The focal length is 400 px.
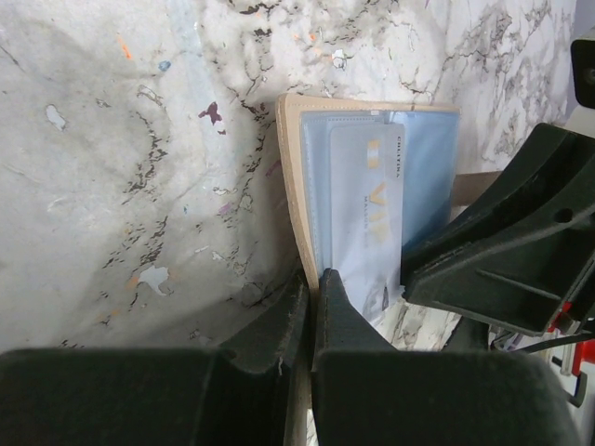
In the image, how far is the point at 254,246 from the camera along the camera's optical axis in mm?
133

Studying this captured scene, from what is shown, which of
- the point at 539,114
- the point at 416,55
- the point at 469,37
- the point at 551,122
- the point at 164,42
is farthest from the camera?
the point at 551,122

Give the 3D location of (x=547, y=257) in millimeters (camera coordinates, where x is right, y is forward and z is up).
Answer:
(124, 188, -17)

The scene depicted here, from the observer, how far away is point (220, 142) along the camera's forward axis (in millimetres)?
117

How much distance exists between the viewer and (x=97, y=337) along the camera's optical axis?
0.327 feet

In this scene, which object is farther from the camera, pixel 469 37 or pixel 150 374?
pixel 469 37

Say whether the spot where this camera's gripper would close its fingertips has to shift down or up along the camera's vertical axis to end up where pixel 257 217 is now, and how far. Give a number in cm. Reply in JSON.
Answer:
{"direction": "up", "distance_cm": 2.2}

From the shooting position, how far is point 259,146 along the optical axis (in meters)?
0.128

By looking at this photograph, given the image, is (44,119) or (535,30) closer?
(44,119)

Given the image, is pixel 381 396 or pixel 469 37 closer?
pixel 381 396

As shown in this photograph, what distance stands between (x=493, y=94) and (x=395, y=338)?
0.197 meters

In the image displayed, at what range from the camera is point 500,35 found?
283 mm

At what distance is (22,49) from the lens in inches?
3.19

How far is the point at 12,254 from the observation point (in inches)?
3.34

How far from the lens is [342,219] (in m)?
0.147

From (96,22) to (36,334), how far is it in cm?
6.7

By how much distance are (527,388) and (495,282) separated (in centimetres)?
17.7

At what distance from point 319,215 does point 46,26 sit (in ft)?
0.282

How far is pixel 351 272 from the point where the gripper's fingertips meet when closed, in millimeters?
17

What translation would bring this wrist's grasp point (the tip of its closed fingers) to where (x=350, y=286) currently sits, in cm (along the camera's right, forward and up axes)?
(1.4, 1.0, -0.5)

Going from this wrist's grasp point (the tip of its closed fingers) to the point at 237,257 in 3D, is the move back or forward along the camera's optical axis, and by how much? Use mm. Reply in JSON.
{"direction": "back", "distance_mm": 21}

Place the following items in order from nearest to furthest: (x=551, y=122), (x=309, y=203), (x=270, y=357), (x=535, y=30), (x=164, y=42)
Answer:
(x=270, y=357), (x=164, y=42), (x=309, y=203), (x=535, y=30), (x=551, y=122)

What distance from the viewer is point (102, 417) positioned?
0.104 ft

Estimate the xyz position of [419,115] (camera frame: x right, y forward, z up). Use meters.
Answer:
(0.059, 0.189, 0.052)

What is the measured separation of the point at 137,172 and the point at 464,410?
0.301 ft

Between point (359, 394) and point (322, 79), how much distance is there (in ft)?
0.432

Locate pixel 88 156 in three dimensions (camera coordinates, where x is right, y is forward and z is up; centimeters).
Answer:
(-4.5, 9.2, 1.4)
